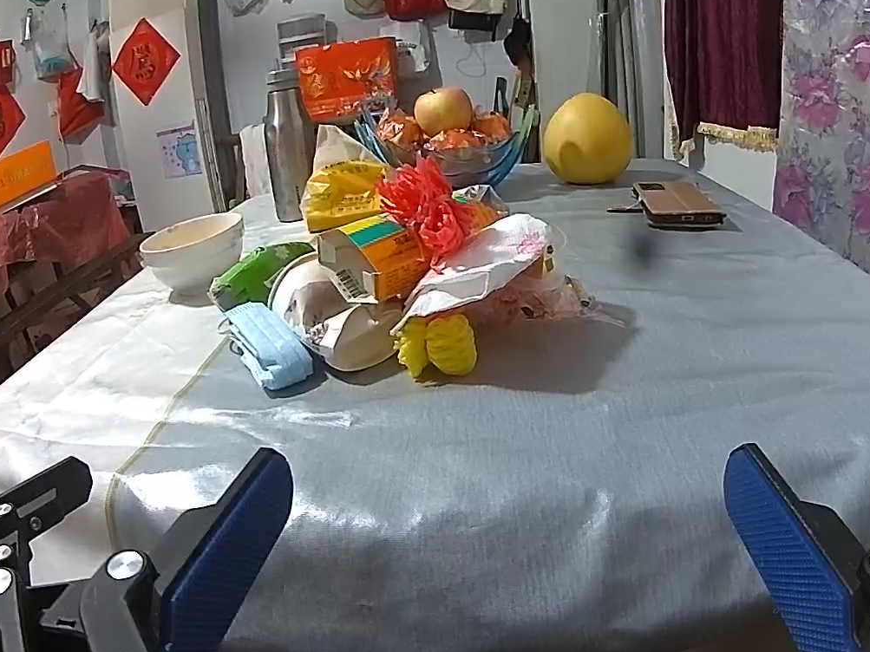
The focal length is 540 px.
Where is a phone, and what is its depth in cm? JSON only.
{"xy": [683, 211], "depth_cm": 53.8}
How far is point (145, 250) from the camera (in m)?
0.455
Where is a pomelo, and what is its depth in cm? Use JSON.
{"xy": [587, 141], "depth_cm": 70.5}
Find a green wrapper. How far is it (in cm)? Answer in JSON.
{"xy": [262, 267], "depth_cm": 38.2}
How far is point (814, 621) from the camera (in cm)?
6.6
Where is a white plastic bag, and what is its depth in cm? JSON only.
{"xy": [487, 267], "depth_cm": 29.2}
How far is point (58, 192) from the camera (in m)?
1.293
